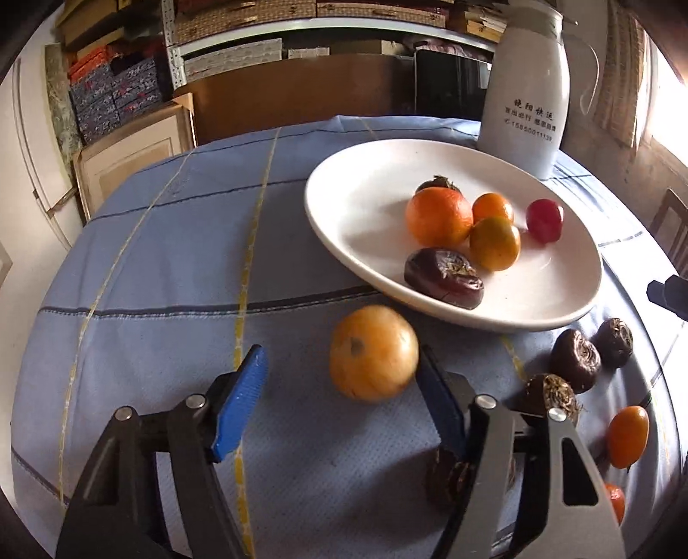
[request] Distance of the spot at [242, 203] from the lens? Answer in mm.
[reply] 246 millimeters.
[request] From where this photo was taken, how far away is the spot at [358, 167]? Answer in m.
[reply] 0.239 meters.
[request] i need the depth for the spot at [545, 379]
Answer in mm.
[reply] 99 millimeters.
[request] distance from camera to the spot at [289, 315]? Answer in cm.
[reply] 15.6 centimeters.
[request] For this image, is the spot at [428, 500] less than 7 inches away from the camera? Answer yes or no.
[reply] Yes.
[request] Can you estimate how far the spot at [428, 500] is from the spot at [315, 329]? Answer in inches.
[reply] 4.3 inches.
